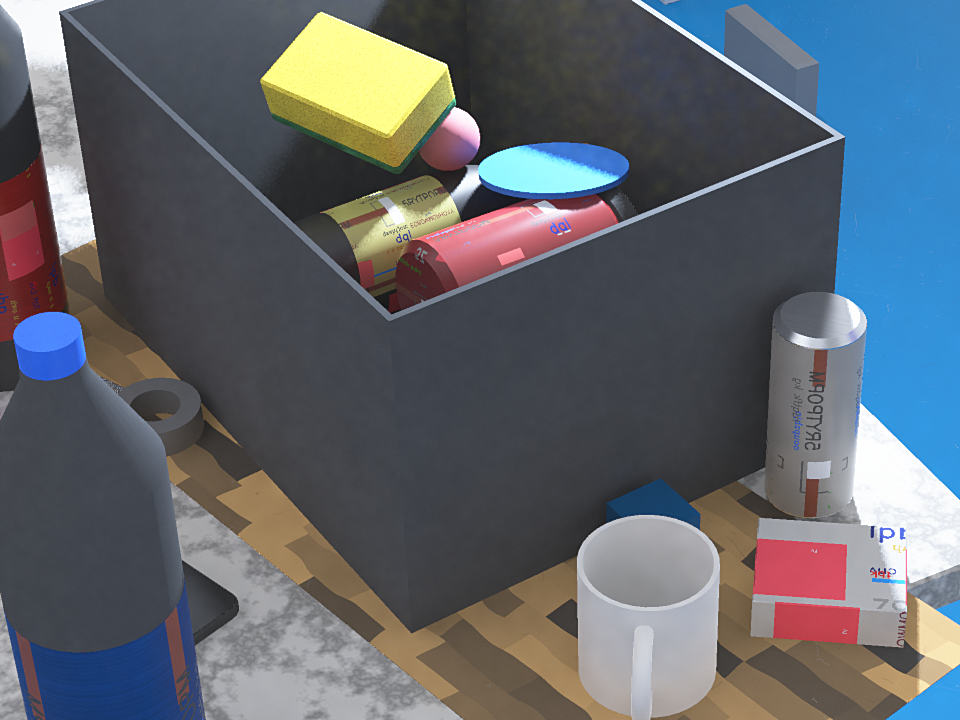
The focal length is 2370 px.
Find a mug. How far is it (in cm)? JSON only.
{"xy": [647, 641], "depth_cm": 122.9}
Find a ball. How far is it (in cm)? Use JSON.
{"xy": [452, 142], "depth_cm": 145.9}
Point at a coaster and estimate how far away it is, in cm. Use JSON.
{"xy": [553, 170], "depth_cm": 144.5}
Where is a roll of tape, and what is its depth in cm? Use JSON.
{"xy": [168, 402], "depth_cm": 150.1}
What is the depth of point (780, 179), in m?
1.32
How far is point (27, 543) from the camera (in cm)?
107.8
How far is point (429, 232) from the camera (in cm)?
145.4
